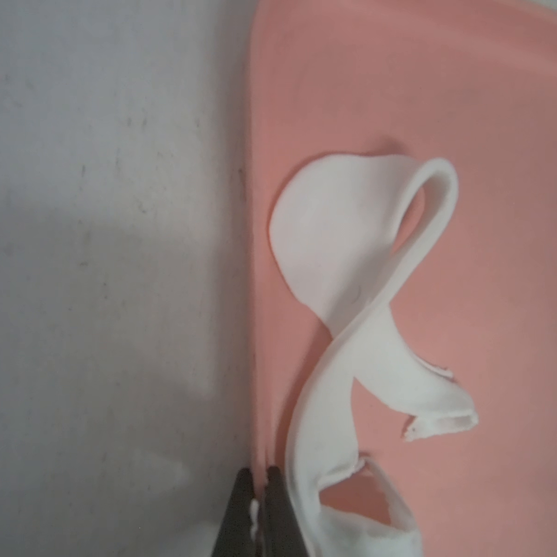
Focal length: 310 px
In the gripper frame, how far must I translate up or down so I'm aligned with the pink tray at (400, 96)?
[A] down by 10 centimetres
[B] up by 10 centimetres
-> B
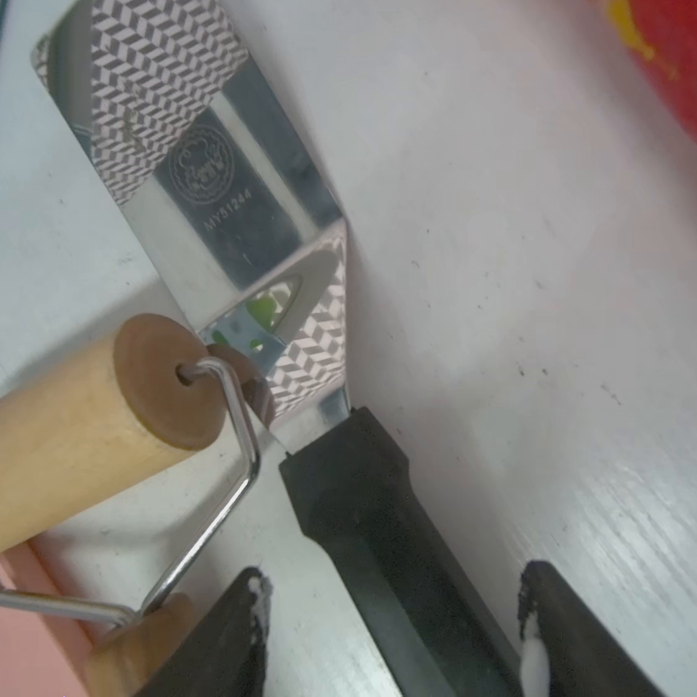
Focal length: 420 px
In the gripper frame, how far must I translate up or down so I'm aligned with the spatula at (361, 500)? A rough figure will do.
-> up by 1 centimetre
